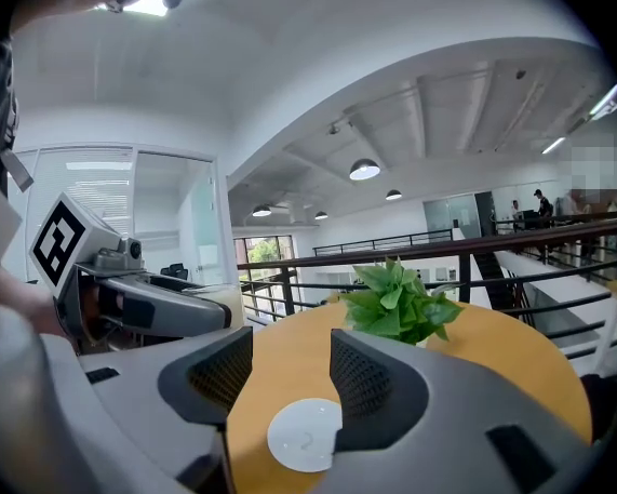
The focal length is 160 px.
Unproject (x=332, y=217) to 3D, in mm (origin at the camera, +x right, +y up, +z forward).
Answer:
(1038, 1270, 7045)

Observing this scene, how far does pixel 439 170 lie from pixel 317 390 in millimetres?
6952

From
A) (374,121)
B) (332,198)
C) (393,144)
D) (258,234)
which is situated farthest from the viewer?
(332,198)

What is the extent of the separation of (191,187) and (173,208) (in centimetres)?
33.6

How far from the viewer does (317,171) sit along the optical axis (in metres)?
4.86

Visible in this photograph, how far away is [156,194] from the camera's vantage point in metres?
1.26

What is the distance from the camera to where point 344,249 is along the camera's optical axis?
6.88 meters

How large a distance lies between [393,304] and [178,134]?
2.42m

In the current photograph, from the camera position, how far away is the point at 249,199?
504.6cm

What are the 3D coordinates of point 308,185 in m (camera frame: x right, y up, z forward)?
(0.017, 2.216, 5.690)

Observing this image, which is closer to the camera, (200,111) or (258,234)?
(200,111)

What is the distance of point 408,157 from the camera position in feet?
15.68

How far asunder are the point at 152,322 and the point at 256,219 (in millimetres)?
5581

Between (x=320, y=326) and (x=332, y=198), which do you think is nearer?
(x=320, y=326)

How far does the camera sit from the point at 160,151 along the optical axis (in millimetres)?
1185

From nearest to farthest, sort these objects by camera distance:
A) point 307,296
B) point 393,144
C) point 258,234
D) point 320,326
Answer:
point 320,326, point 393,144, point 258,234, point 307,296

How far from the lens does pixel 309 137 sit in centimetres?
342.0

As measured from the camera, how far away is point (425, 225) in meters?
5.32

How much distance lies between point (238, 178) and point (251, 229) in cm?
333.6

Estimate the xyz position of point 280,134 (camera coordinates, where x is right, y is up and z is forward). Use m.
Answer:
(-0.243, 1.042, 1.332)

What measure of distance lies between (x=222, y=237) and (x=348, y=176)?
5218 mm

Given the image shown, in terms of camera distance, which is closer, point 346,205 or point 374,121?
point 374,121

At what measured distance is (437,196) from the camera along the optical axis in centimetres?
495.7
